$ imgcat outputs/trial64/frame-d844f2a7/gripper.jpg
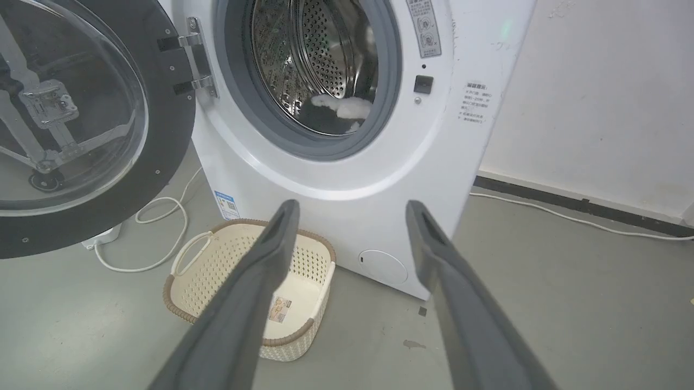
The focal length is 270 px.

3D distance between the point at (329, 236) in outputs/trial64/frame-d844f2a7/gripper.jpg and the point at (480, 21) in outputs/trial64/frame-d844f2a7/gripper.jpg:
0.469 m.
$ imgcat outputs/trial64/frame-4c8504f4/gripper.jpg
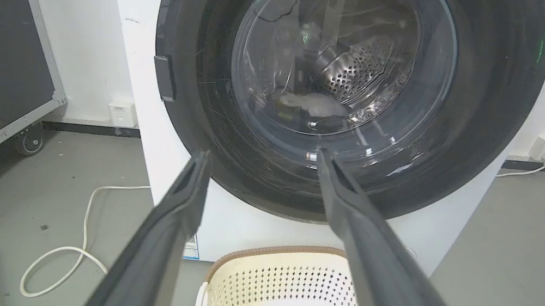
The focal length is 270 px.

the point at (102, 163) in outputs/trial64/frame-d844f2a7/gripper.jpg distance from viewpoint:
0.385 m.
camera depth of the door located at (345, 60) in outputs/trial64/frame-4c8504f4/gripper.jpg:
0.402 m.
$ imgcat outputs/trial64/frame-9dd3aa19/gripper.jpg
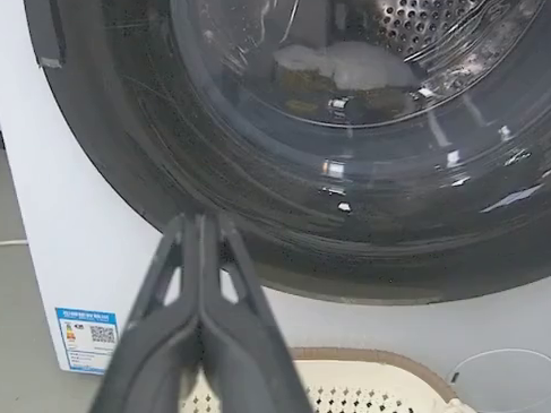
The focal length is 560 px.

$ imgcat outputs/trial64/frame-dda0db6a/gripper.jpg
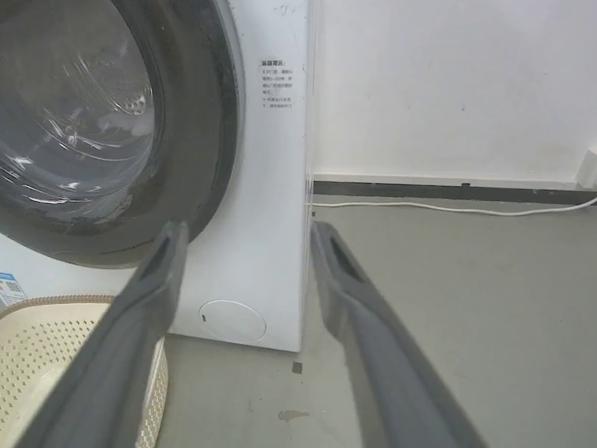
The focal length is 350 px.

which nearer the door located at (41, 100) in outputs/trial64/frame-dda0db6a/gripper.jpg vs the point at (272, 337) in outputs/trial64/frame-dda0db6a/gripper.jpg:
The door located at (41, 100) in outputs/trial64/frame-dda0db6a/gripper.jpg.
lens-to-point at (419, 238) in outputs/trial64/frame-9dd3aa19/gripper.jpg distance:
0.456 m.
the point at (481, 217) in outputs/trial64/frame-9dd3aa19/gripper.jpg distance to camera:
0.446 m.
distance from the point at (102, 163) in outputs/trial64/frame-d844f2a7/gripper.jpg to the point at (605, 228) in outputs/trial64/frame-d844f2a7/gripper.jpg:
1.241 m.
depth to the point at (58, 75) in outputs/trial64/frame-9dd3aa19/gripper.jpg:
0.391 m.
